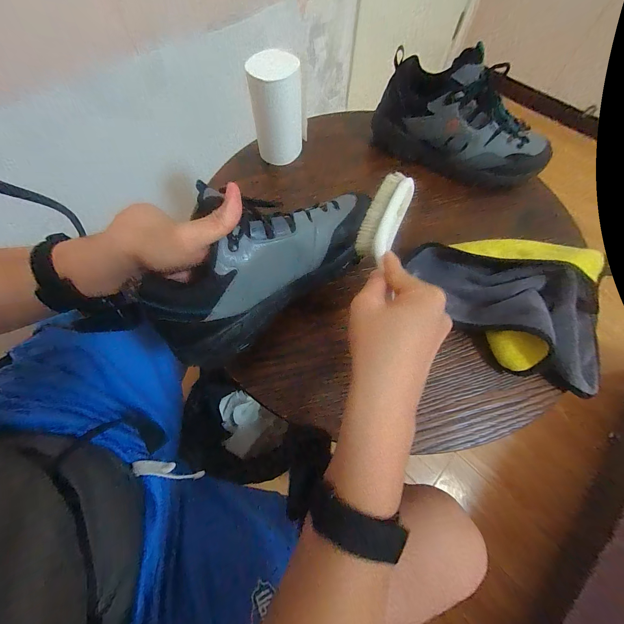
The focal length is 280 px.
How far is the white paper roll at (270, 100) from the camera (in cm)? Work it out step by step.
Opposite edges: (269, 49), (289, 164)
True span across the view ≈ 18.2 cm
Span in the image = √((289 − 269)² + (164 − 49)²) = 117 px
Distance from the camera = focal length × true span ÷ span in the image = 280 × 18.2 ÷ 117 = 43.6 cm
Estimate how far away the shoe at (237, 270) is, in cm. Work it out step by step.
Opposite edges: (170, 349), (365, 194)
True span across the view ≈ 24.4 cm
Span in the image = √((365 − 170)² + (349 − 194)²) = 249 px
Distance from the camera = focal length × true span ÷ span in the image = 280 × 24.4 ÷ 249 = 27.4 cm
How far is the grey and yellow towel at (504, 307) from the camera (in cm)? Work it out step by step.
Opposite edges: (404, 266), (603, 266)
True span across the view ≈ 25.0 cm
Span in the image = 603 − 404 = 199 px
Distance from the camera = focal length × true span ÷ span in the image = 280 × 25.0 ÷ 199 = 35.2 cm
